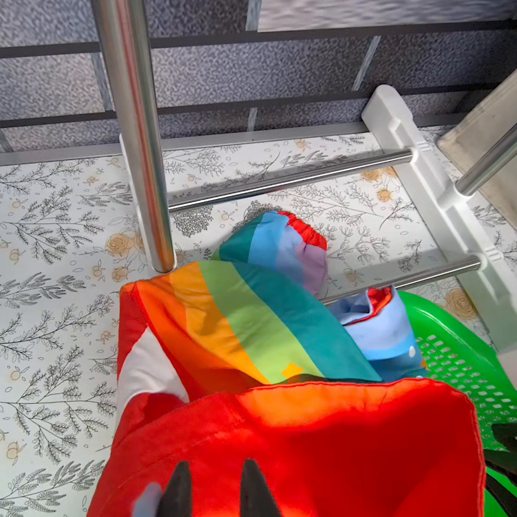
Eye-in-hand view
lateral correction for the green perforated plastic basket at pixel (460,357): right
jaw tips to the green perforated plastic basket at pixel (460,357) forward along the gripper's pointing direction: 171 mm
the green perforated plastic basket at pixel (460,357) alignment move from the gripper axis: 221 mm right / 95 mm down
